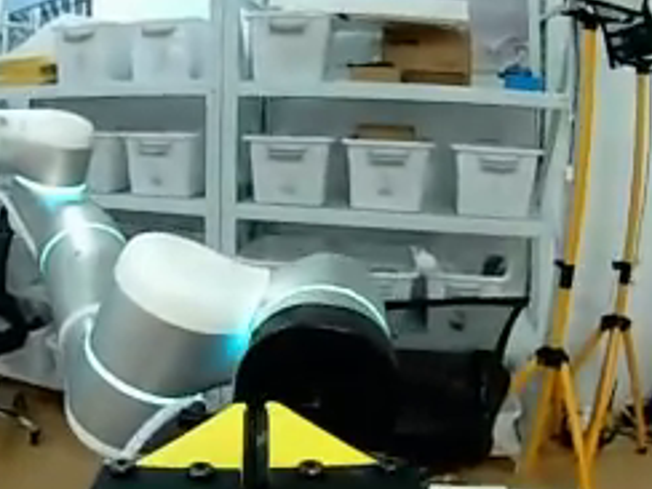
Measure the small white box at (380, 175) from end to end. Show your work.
True size ≈ 25.3 cm
Opposite edges: (349, 173), (426, 178)
Size in pixels = √((426 - 349)² + (178 - 173)²) = 77 px
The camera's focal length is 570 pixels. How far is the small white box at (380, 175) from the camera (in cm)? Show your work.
Depth = focal length × true size / size in pixels = 570 × 25.3 / 77 = 187.3 cm
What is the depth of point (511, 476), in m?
1.76
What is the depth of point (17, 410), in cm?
215.2
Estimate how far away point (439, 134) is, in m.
2.13
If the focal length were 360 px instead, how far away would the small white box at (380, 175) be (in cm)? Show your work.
Depth = focal length × true size / size in pixels = 360 × 25.3 / 77 = 118.3 cm
